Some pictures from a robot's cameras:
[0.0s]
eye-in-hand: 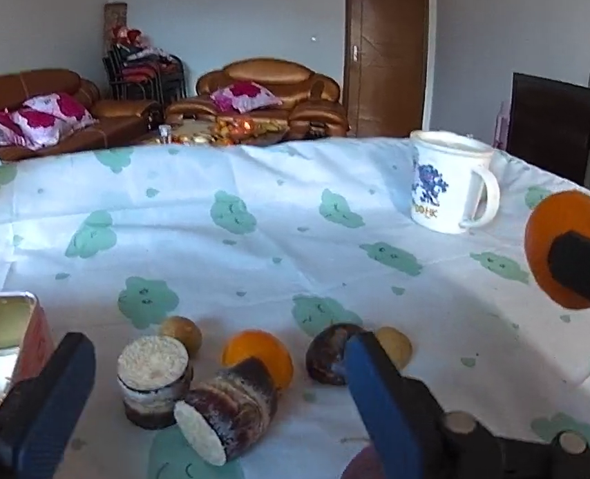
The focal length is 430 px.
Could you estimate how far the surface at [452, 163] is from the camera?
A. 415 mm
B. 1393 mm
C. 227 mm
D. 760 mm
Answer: A
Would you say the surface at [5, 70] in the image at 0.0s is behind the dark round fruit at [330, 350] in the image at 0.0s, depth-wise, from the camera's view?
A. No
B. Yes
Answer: B
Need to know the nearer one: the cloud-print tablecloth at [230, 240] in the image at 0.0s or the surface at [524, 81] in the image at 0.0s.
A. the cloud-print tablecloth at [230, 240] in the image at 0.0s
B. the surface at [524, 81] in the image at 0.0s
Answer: A
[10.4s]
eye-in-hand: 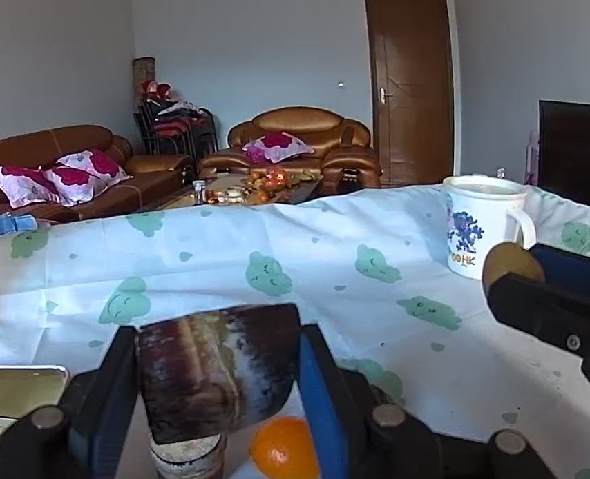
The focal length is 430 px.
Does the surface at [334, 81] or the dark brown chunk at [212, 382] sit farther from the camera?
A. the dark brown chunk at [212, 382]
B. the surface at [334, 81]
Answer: B
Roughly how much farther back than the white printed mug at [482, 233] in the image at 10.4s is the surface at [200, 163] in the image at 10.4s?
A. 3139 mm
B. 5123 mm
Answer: A
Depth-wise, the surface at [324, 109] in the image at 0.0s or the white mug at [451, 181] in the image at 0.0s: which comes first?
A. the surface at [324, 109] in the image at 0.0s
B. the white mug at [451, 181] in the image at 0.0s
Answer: B
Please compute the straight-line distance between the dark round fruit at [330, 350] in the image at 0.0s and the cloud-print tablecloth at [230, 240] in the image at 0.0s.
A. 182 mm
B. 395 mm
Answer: A
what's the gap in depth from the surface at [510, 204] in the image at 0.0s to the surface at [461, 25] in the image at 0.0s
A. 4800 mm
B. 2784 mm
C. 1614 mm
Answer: B
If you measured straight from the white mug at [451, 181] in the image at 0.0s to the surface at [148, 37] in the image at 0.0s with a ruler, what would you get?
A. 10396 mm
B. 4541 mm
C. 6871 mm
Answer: B
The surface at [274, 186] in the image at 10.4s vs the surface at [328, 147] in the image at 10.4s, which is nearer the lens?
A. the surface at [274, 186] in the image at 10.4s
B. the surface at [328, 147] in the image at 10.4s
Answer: A
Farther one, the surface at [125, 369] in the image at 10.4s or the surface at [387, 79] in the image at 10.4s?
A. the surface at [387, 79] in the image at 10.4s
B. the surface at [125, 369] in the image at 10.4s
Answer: A
